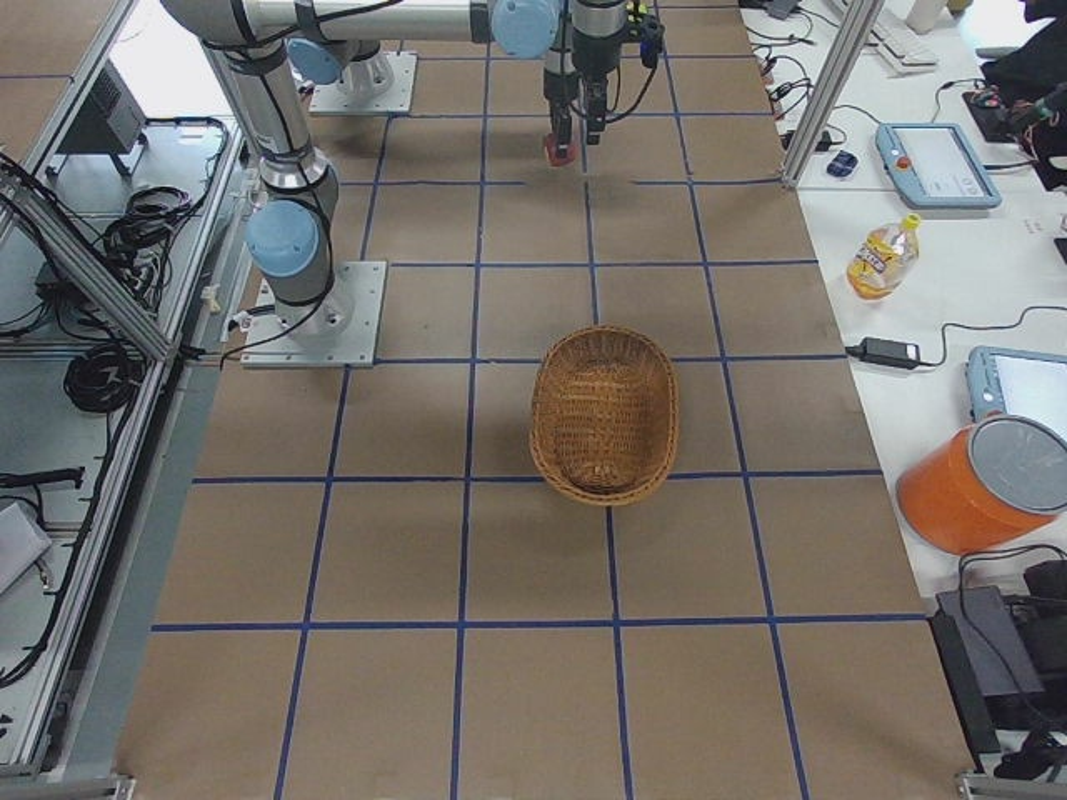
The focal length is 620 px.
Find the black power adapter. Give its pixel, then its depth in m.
(904, 355), 1.253 m
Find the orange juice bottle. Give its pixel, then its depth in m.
(886, 254), 1.243 m
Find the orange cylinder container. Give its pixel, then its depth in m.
(982, 484), 0.920 m
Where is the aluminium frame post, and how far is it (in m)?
(846, 40), 1.117 m
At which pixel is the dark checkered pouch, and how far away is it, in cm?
(842, 164), 152.1 cm
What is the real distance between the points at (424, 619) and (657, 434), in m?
0.485
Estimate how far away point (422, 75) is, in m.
1.626
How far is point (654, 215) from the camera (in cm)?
137.3
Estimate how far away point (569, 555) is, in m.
0.998
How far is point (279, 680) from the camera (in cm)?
90.9
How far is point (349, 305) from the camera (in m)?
1.200
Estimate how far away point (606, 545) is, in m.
1.005
